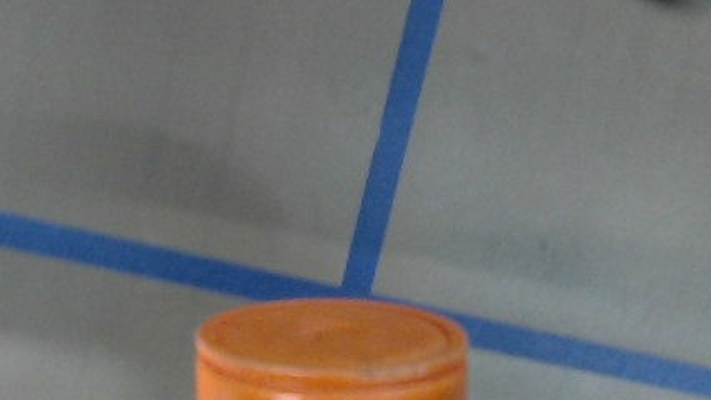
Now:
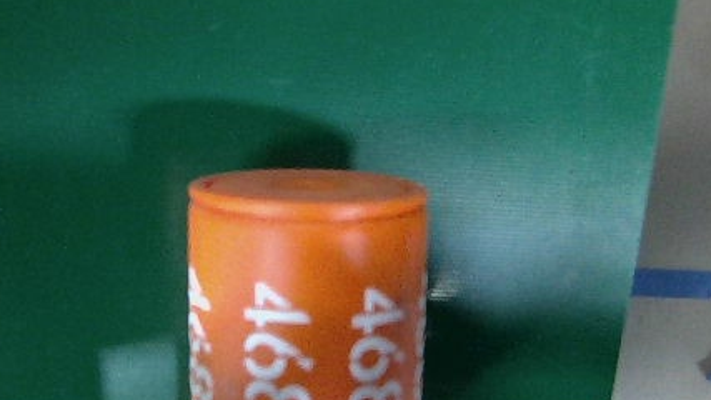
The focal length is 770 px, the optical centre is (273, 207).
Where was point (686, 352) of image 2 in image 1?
out of view
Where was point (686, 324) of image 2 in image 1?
out of view
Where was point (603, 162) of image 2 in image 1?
out of view
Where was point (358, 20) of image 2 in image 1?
out of view
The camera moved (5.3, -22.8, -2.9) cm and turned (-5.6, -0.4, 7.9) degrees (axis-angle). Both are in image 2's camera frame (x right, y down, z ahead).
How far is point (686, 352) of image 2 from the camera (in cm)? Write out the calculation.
In image 1: out of view, so can't triangulate
Estimated depth ≈ 27.8 cm
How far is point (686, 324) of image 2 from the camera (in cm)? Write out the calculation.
In image 1: out of view, so can't triangulate
Estimated depth ≈ 27.6 cm
